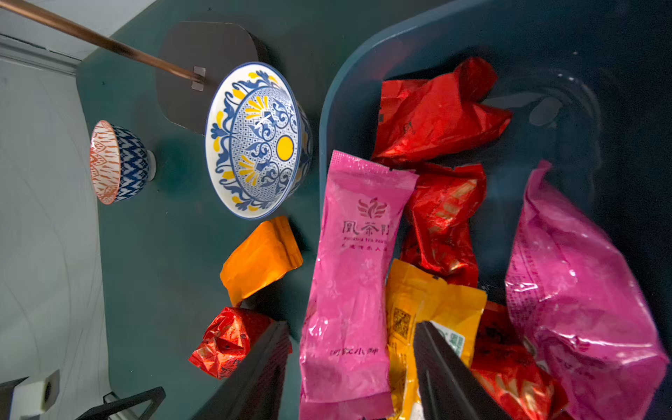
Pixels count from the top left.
Give the horizontal offset in the image from the fingertips to the blue-and-yellow bowl seen at (257, 141).

Left: 8.4 centimetres

How far left or right, up or down, and forward or back must the fingertips move to reach the pink tea bag seen at (358, 254)?

Right: 1.1 centimetres; up: 0.6 centimetres; forward: 4.6 centimetres

How much more must the gripper move forward for its fingers to be level with the blue-and-yellow bowl seen at (257, 141)?

18.0 centimetres

